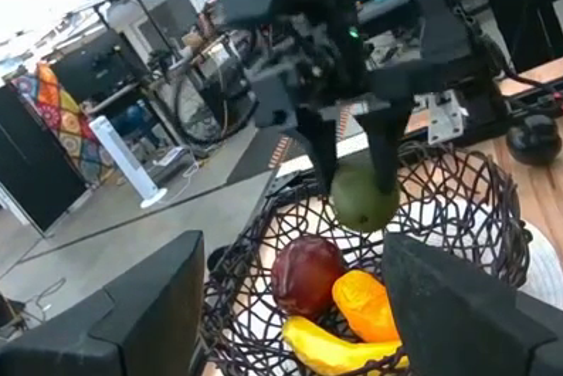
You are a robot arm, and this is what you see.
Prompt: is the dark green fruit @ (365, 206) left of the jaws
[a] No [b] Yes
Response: a

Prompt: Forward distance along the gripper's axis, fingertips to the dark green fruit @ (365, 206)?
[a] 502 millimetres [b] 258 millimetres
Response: b

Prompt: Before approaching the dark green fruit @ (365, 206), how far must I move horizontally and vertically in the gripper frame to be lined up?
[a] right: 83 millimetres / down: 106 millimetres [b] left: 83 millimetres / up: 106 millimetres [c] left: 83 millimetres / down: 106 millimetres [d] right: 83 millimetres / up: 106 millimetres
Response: a

